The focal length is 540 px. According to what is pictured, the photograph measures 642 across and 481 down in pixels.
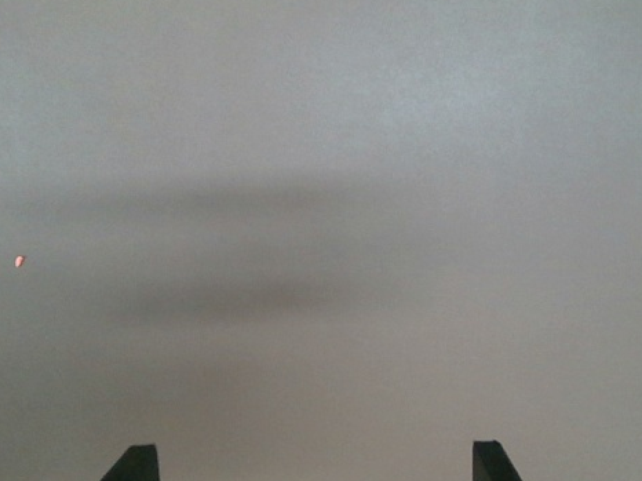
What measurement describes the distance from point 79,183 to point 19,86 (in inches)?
4.16

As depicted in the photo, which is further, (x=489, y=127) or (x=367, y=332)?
(x=367, y=332)

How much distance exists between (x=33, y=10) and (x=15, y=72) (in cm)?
6.1

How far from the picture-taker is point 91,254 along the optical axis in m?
0.564

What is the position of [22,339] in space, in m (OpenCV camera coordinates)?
(-0.321, 0.107, 0.587)

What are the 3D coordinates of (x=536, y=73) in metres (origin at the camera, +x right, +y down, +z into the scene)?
(0.206, -0.159, 0.500)

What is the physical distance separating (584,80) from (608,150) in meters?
0.072

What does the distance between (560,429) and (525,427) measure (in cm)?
3.9

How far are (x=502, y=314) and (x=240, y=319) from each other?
276 mm

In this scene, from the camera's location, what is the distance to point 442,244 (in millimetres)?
538

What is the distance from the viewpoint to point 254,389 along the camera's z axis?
58.2cm

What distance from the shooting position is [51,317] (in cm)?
58.0

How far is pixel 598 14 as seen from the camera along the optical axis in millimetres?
486

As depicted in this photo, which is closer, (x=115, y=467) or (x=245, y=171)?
(x=115, y=467)

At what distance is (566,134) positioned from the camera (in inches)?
20.02

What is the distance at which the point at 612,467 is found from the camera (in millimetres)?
574

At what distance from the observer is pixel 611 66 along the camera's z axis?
49.4 cm

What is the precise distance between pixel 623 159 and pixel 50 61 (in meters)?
0.564

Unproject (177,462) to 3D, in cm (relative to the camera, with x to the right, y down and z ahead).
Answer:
(-16.3, 25.2, 60.5)

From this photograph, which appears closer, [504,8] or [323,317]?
[504,8]

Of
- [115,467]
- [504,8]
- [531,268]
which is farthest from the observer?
[531,268]

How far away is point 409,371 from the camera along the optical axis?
0.567 meters

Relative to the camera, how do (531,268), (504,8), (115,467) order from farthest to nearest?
(531,268) > (504,8) > (115,467)
